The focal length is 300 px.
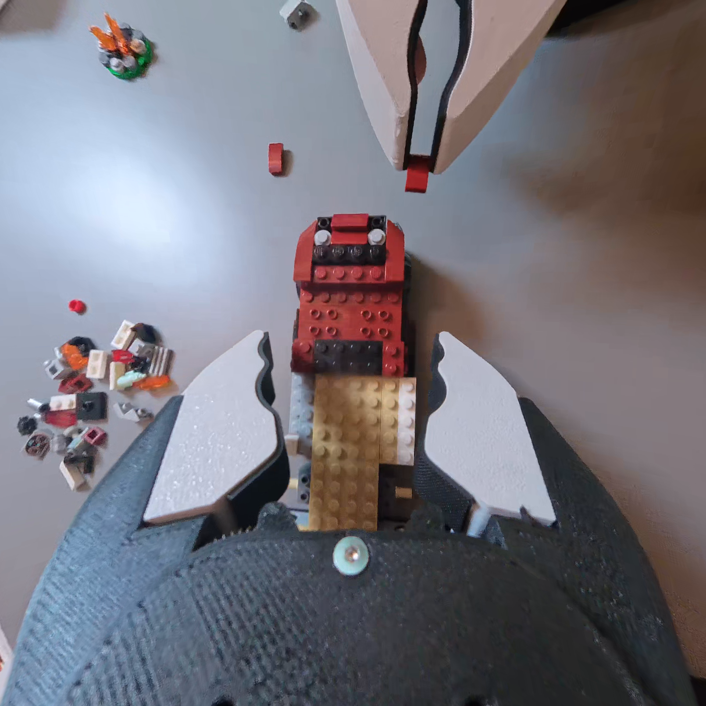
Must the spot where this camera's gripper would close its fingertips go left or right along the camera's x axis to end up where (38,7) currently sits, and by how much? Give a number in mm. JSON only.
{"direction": "left", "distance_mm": 220}

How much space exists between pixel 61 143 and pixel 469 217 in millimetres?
266

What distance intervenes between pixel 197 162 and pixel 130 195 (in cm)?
4.8

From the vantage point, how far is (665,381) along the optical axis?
0.144 metres

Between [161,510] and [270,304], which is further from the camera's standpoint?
[270,304]

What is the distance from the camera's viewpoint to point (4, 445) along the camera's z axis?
0.596ft

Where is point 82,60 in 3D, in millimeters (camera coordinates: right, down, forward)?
(-182, -197, 199)

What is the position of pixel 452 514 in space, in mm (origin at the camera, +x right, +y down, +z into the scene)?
(23, 37, 68)

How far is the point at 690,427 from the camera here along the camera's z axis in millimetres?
141

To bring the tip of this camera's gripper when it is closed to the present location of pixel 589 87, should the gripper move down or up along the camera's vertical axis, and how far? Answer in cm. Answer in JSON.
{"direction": "up", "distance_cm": 13.4}

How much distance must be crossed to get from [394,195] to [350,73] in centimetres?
8.2

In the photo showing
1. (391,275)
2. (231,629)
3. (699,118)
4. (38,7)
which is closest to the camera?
(231,629)

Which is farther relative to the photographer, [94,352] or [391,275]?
[94,352]

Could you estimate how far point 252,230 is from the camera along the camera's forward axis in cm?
17.6

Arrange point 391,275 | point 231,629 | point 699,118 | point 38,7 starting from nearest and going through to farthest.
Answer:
point 231,629 < point 391,275 < point 699,118 < point 38,7

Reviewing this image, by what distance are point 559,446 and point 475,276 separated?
107 mm

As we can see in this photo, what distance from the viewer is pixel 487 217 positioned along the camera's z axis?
6.32 inches

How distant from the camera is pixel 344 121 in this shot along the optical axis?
175mm

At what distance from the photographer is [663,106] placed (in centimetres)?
15.4

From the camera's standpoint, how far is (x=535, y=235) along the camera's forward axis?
0.514 feet

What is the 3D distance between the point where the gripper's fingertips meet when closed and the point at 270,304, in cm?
5.7

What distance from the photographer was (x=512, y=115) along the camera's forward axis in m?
0.163

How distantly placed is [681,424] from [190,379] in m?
0.254

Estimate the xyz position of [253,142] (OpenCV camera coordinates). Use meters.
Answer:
(-0.061, -0.128, 0.180)

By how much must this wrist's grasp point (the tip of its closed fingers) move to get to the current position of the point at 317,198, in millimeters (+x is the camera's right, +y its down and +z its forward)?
(-20, -81, 29)

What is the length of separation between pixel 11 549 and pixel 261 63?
0.330 m

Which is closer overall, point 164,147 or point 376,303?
point 376,303
